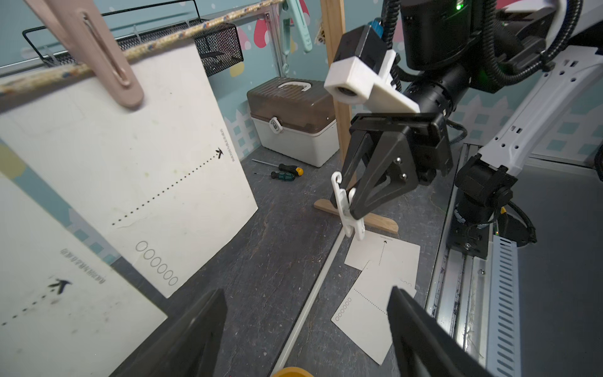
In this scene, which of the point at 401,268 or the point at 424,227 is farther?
the point at 424,227

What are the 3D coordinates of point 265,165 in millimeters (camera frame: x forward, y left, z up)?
(787, 144, 63)

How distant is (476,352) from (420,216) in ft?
0.849

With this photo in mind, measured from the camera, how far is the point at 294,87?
27.83 inches

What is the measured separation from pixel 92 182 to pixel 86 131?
2.7cm

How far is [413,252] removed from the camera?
0.454 metres

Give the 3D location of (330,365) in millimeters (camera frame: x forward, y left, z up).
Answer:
(342, -43, -277)

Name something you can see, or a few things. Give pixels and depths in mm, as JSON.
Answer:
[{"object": "white clothespin", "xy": [346, 209], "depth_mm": 192}]

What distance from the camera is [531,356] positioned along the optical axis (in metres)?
0.312

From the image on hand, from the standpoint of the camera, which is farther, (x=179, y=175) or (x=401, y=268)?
(x=401, y=268)

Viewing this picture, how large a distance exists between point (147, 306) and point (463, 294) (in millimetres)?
478

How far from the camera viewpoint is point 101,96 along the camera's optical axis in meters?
0.112

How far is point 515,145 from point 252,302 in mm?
572

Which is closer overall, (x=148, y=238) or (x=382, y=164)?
(x=148, y=238)

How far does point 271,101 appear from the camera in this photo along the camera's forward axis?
691 mm

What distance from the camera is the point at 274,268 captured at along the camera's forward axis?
1.585 ft

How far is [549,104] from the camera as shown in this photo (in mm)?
352

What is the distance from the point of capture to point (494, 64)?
20.2 cm
